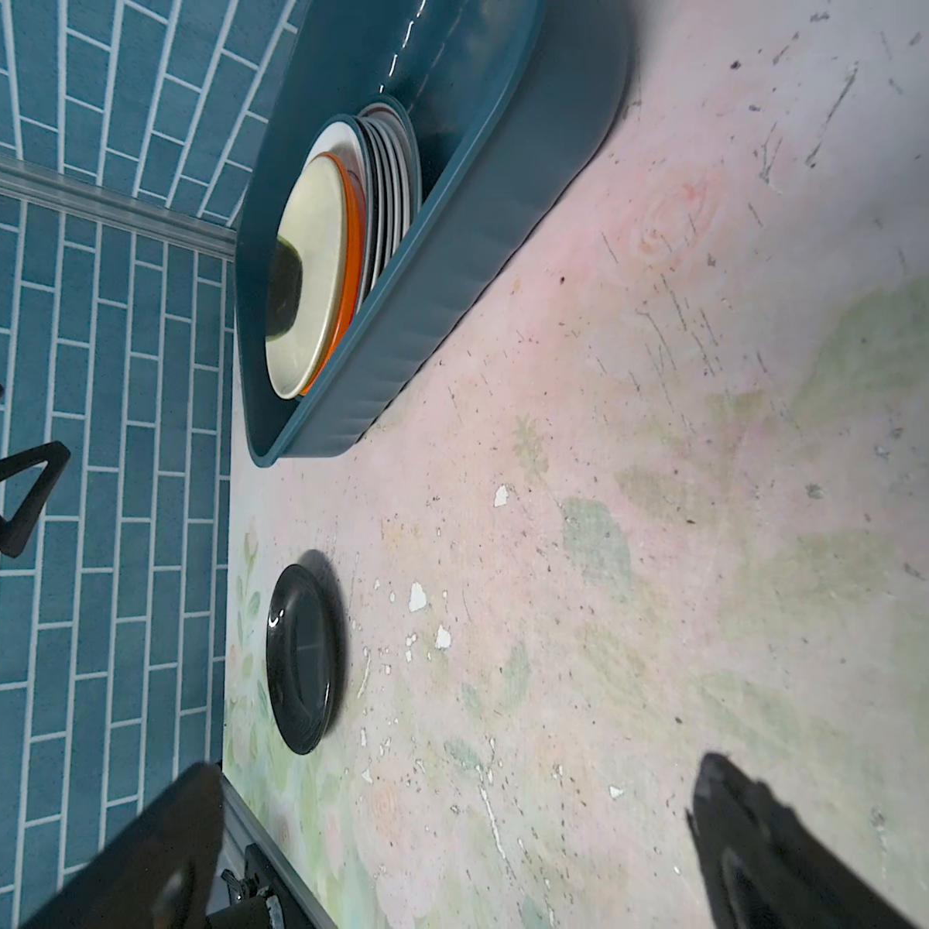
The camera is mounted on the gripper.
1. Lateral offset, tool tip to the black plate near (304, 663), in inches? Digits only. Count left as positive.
4.9
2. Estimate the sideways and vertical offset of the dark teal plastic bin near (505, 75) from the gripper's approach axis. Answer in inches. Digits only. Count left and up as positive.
[-0.9, 4.9]
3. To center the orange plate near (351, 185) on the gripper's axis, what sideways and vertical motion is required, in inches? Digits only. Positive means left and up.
[2.2, 3.8]
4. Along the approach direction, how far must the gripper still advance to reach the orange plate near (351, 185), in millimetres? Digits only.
304
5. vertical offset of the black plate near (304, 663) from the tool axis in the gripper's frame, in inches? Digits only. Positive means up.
-10.1
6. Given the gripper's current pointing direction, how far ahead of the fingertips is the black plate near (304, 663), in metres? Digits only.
0.292
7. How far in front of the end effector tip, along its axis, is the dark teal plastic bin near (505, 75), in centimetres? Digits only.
16.3
